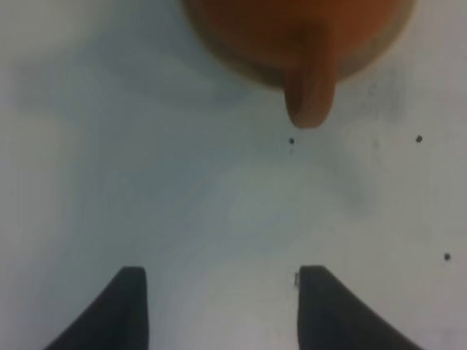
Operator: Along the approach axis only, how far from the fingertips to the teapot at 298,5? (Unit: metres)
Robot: 0.084 m
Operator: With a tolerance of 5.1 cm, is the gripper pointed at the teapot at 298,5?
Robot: nope
